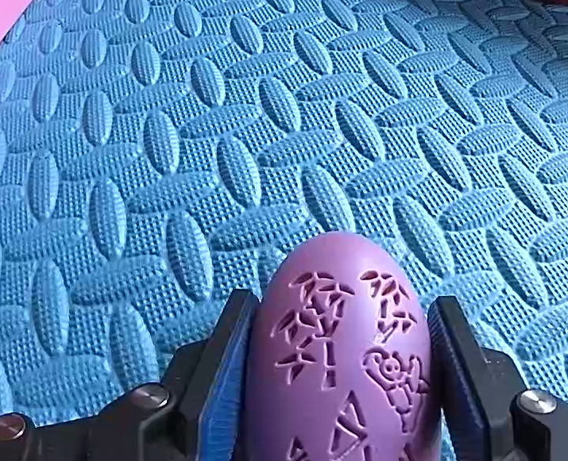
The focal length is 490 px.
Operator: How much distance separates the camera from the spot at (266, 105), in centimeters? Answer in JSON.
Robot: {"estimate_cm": 17.7}
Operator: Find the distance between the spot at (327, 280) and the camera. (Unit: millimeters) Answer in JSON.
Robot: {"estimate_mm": 106}
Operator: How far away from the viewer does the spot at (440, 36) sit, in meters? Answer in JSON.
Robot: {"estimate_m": 0.205}
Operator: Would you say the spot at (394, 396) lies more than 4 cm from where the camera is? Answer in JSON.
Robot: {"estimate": true}
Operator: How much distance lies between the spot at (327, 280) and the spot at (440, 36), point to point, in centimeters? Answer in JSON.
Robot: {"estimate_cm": 15.4}
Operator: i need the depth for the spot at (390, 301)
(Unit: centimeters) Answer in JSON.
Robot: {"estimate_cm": 10.4}
